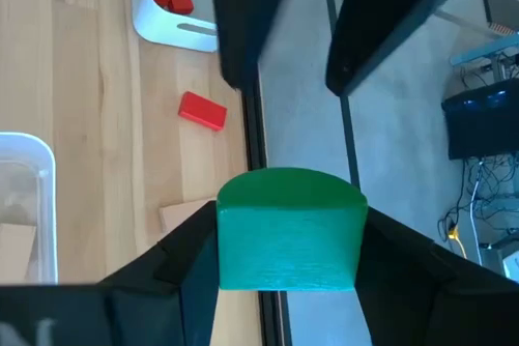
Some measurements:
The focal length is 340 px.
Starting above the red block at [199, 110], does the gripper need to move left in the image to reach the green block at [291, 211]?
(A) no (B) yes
(A) no
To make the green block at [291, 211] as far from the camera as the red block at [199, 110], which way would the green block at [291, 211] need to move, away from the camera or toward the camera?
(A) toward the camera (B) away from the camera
(B) away from the camera
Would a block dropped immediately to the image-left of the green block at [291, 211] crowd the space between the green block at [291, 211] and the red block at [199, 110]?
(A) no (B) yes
(B) yes
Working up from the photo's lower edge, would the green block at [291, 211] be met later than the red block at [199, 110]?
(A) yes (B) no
(B) no
